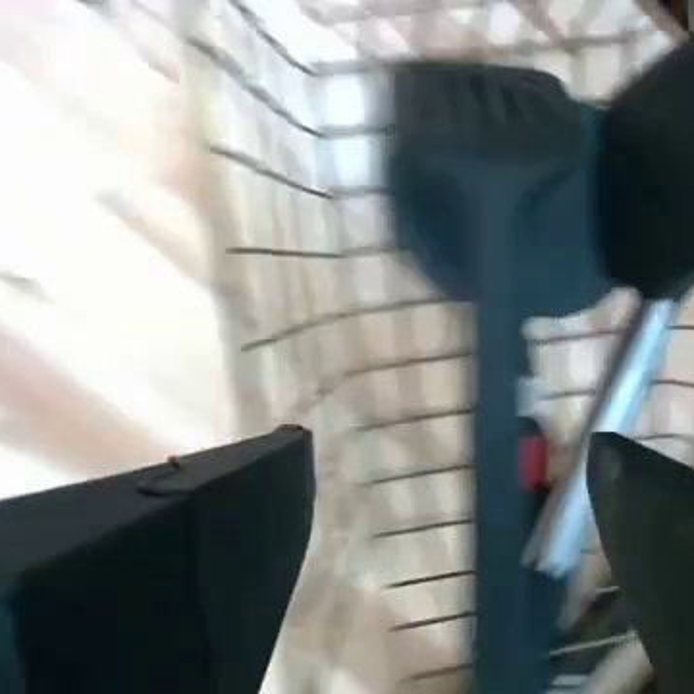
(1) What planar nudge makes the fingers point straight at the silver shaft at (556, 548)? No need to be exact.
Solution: 4cm to the right, 7cm down
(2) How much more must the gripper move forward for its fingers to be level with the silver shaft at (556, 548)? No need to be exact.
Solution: Around 7cm
